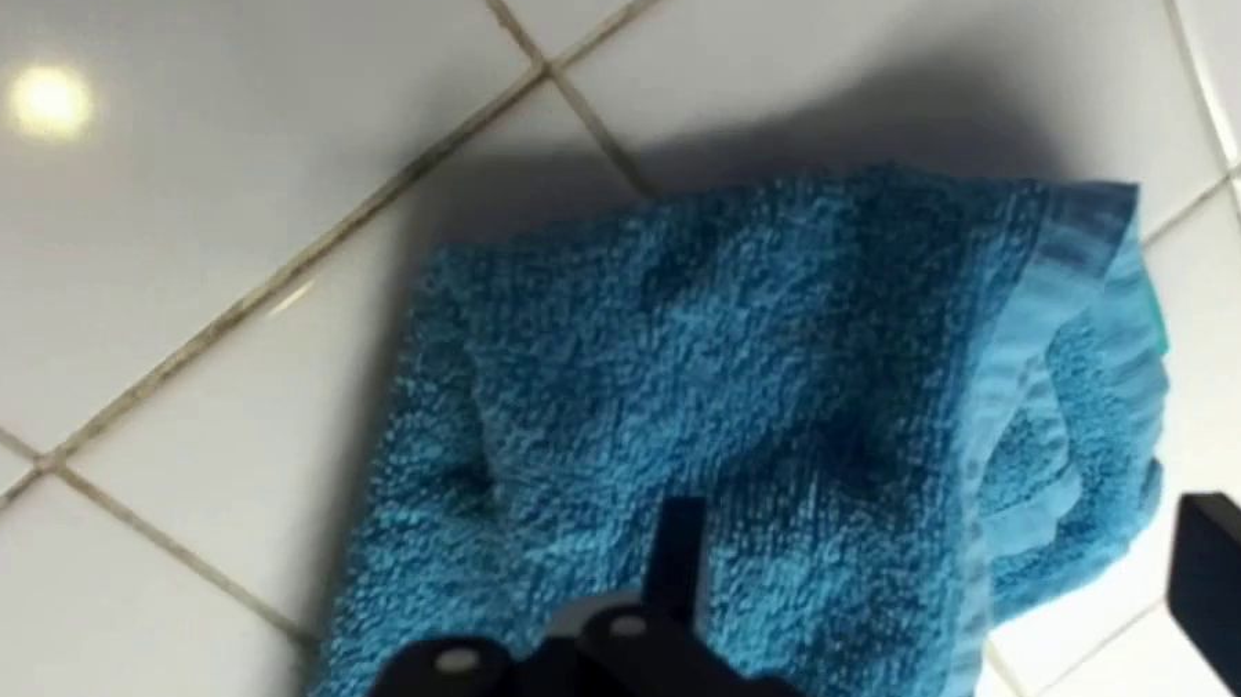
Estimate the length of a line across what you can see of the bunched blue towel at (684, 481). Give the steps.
Physical size ≈ 17.7 cm
Edge pixels: (364, 505), (1156, 448)
Apparent size = √((1156 − 364)² + (505 − 448)²) = 794 px
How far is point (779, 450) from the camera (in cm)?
18.7
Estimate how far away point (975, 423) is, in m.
0.191
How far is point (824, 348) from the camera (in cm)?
18.9
